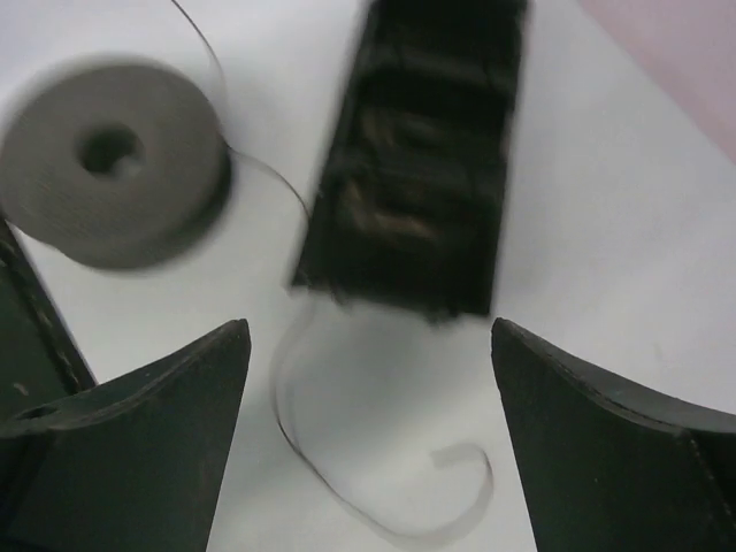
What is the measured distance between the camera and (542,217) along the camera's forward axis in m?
0.488

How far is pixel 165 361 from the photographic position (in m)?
0.107

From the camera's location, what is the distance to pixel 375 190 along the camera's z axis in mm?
432

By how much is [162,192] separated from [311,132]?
0.177 metres

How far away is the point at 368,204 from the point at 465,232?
0.101 metres

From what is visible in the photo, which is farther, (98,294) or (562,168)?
(562,168)

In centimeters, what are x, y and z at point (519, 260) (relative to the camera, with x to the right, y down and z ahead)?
(15.3, -1.9, 47.2)

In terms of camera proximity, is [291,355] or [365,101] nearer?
[291,355]

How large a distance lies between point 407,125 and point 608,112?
247 mm

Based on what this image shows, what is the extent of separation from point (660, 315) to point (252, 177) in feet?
1.488

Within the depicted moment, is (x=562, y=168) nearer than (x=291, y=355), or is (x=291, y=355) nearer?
(x=291, y=355)

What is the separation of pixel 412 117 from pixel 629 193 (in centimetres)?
26.0

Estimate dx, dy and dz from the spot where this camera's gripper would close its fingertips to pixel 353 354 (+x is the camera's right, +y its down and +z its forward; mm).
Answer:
(-17, 56, 284)

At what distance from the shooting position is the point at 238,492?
0.393m

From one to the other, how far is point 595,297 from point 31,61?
673 mm

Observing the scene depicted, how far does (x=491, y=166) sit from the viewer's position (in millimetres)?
413

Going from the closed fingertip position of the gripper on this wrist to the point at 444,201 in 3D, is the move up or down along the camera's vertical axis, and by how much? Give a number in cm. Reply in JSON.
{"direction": "up", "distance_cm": 9.0}

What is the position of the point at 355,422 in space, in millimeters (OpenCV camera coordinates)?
(-16, 133, 416)

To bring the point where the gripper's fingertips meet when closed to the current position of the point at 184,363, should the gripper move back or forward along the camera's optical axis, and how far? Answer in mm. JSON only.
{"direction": "back", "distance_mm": 46}

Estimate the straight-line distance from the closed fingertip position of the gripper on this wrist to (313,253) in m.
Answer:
0.283

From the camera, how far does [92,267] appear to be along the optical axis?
1.437ft

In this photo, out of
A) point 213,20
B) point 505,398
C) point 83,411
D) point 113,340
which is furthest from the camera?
point 213,20

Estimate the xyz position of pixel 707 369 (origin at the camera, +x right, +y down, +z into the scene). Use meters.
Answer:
(0.340, 0.092, 0.451)

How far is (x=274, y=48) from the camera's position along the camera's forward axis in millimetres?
530

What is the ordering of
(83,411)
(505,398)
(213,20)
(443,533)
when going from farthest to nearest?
(213,20) → (443,533) → (505,398) → (83,411)

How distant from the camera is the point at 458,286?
1.277ft

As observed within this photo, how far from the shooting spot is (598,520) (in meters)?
0.081
